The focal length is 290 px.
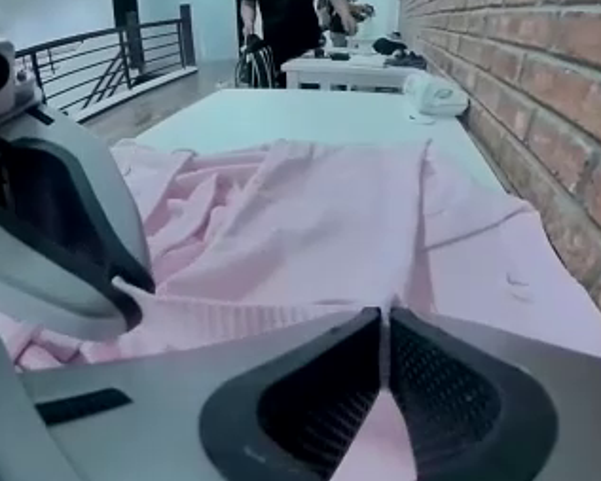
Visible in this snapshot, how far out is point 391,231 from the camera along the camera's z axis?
24.7 centimetres

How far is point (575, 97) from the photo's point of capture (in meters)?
0.158

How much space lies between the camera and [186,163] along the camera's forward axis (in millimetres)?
344

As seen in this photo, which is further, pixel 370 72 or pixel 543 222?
pixel 370 72

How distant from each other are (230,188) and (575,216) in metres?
0.345

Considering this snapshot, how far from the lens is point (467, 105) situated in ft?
1.496

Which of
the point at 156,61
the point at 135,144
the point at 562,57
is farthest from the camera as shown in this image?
the point at 156,61

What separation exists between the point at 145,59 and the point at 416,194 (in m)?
5.655

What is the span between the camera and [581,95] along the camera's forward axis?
0.150 m

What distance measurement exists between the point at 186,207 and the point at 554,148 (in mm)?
378

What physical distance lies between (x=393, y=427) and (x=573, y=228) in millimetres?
222

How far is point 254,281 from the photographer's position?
221 millimetres

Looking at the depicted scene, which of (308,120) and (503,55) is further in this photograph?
(308,120)

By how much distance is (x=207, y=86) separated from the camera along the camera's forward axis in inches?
157.46

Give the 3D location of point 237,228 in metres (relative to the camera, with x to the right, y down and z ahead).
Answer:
(-0.056, -0.010, 0.265)

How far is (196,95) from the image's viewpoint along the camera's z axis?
3.641 m

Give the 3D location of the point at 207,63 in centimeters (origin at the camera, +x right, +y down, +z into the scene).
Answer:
(-187.2, -309.1, 472.3)
